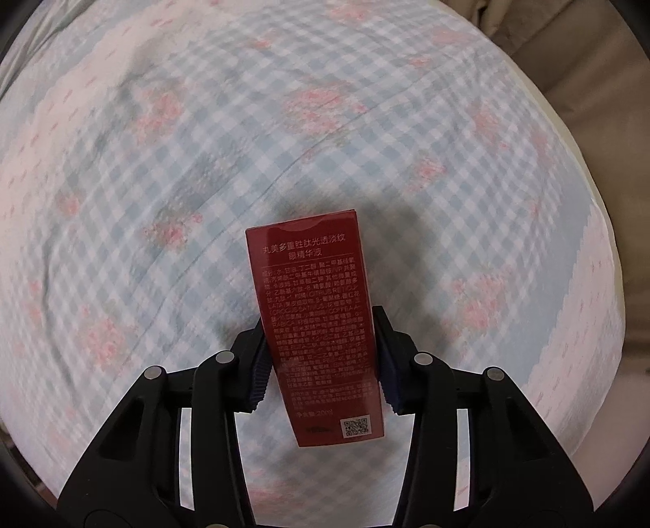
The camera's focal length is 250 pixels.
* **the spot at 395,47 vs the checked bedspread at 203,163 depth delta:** 3 centimeters
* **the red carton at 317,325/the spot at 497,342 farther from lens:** The spot at 497,342
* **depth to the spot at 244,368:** 7 centimeters
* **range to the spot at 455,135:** 15 centimeters
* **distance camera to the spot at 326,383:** 9 centimeters
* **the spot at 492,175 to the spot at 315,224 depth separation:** 6 centimeters
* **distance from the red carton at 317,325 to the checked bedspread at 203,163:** 11 centimeters
